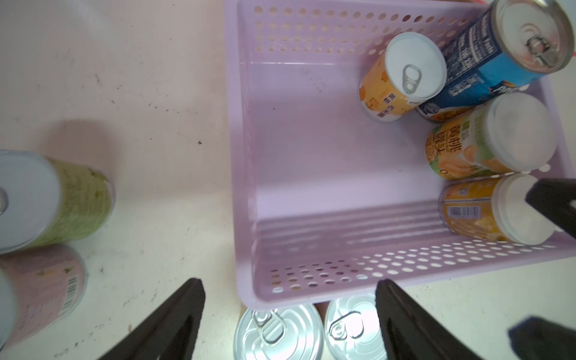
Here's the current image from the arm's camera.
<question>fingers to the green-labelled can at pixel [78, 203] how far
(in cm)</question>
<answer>About 20.0 cm</answer>
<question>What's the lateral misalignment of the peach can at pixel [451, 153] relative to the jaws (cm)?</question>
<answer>Right 19.4 cm</answer>
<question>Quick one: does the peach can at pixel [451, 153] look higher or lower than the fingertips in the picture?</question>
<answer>Higher</answer>
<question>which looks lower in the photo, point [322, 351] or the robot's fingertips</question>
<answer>Point [322, 351]</answer>
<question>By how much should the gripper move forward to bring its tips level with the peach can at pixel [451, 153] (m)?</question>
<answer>About 0.164 m</answer>
